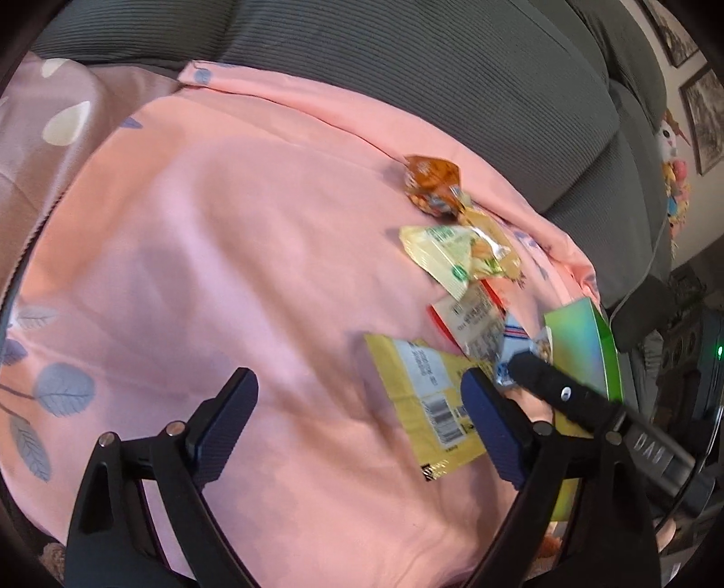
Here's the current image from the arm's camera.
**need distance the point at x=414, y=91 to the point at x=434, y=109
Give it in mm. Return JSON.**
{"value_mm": 37}

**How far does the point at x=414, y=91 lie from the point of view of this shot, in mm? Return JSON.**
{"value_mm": 279}

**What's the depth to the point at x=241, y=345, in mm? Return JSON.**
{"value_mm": 141}

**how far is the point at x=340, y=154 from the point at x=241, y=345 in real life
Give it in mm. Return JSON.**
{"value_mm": 222}

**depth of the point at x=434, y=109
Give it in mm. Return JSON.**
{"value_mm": 297}

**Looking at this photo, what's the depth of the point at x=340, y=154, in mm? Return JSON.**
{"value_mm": 267}

